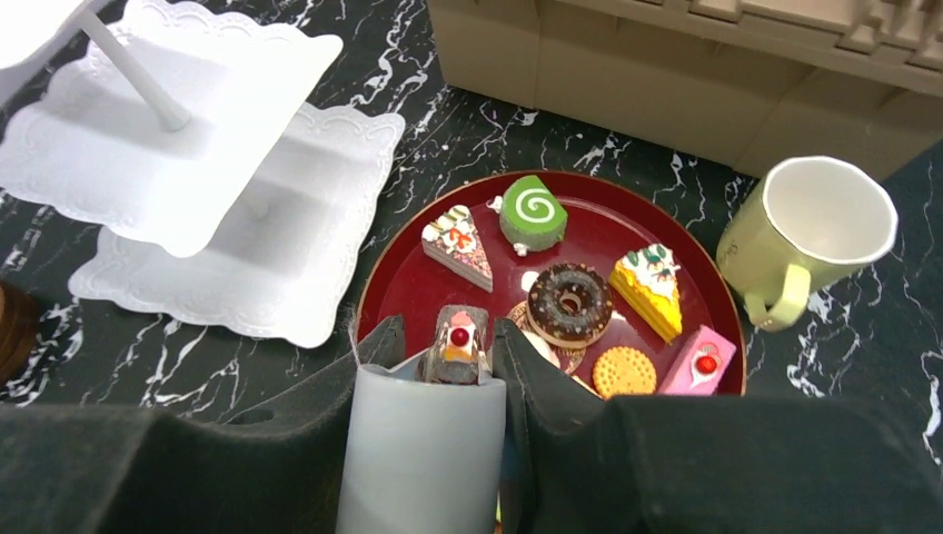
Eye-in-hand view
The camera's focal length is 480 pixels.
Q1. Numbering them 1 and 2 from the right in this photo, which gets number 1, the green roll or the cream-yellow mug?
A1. The cream-yellow mug

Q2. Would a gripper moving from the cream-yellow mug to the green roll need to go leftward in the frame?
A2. Yes

